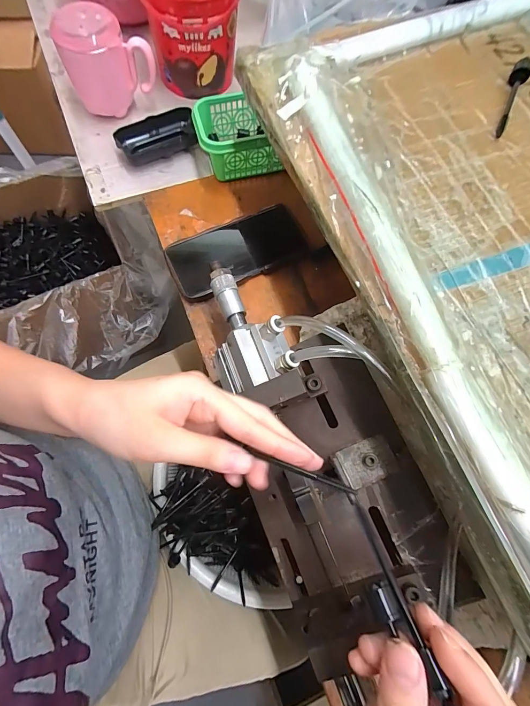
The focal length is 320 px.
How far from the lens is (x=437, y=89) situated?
318mm

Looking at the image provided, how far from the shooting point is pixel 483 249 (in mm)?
262

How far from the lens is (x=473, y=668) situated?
12.9 centimetres

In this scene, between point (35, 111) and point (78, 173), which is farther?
point (35, 111)

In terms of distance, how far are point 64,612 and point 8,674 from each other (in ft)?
0.152

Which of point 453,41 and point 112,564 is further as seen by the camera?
point 453,41

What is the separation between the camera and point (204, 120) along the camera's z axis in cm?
43.0

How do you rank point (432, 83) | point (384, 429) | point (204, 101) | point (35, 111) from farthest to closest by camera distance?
point (35, 111) → point (204, 101) → point (432, 83) → point (384, 429)

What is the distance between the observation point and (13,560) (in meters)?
0.164

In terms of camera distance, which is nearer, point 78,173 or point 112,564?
point 112,564

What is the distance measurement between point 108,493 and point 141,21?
69.2 centimetres

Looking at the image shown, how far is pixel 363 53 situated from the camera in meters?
0.315

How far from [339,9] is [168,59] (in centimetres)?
22.7

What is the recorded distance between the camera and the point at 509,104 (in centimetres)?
31.4

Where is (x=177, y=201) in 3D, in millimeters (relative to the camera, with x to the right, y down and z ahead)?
(-116, -195, 422)

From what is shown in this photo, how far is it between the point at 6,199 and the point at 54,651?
92.9 cm

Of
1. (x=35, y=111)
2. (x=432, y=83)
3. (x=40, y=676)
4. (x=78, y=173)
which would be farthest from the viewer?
(x=35, y=111)

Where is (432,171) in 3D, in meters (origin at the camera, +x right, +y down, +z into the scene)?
(0.139, -0.149, 0.284)

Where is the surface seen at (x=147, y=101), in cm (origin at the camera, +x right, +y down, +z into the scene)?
(-16.7, -34.9, 46.1)

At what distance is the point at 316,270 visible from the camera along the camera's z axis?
1.312 feet

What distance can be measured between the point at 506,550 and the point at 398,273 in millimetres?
181

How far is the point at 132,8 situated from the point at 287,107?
0.412 m

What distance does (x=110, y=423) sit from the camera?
0.170m
